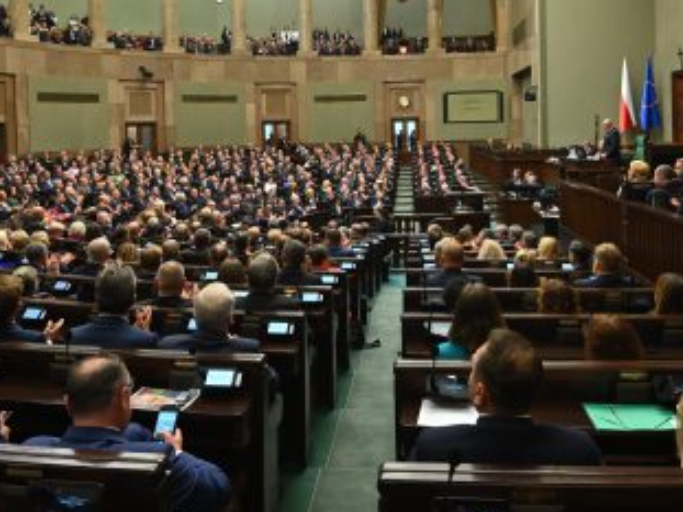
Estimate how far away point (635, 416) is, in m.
3.04
